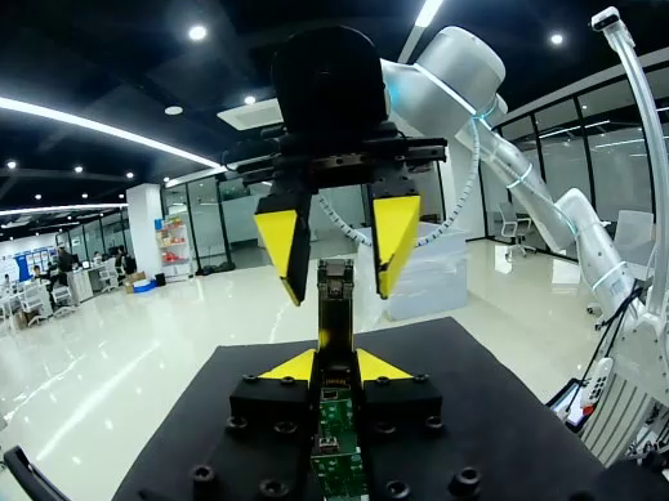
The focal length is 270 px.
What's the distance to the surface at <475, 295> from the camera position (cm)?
265.9 cm
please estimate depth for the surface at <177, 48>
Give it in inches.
64.2 in
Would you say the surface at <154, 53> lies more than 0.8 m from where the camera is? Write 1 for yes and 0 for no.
1
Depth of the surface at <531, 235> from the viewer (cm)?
414.9 cm
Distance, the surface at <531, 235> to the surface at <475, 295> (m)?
2.766 m
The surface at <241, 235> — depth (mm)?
5591 mm
